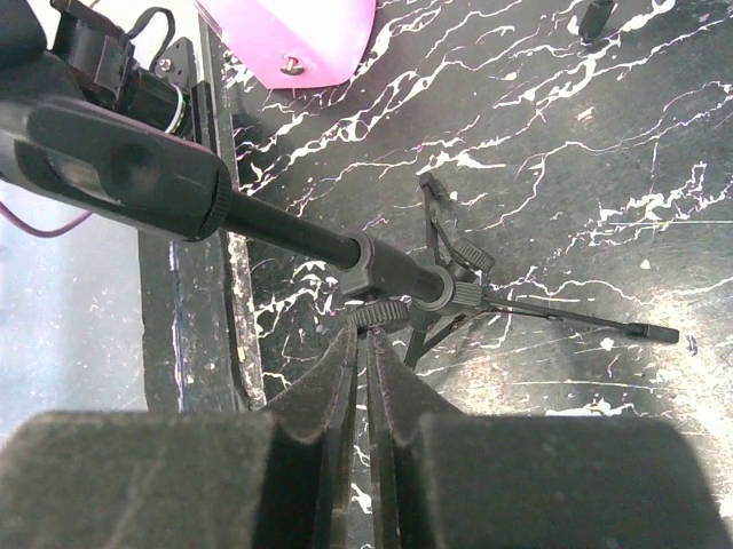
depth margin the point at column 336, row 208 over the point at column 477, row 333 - 0.077m
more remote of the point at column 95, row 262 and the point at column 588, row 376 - The point at column 95, row 262
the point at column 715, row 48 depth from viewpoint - 0.250m
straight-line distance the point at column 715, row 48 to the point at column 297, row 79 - 0.299m
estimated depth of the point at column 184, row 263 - 0.456m
